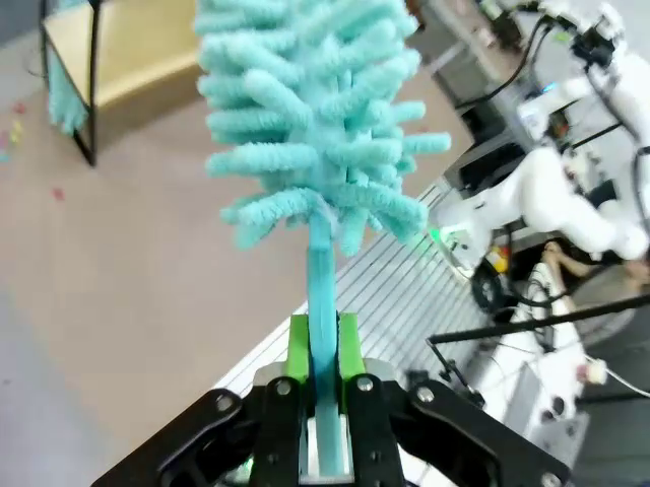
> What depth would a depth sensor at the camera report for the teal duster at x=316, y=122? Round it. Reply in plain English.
Around 4 inches.
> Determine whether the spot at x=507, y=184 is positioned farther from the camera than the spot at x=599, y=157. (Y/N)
N
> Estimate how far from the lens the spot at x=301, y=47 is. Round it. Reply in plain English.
About 4 inches.
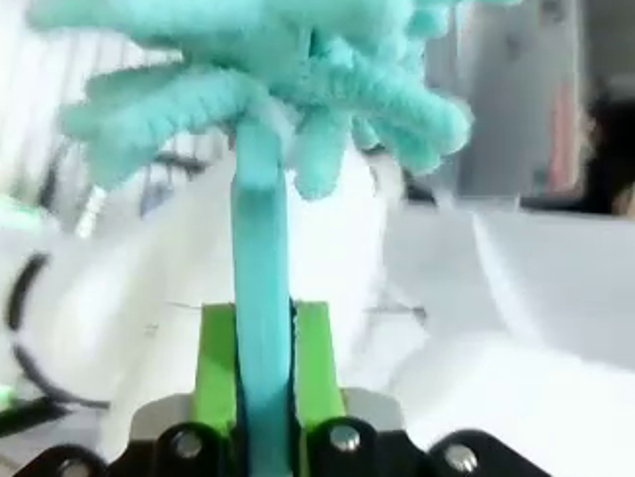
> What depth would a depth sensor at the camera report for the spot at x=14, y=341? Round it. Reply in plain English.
Around 17 inches.
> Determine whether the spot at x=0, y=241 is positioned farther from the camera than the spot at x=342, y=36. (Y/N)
Y
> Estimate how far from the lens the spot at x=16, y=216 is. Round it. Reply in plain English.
About 22 inches.
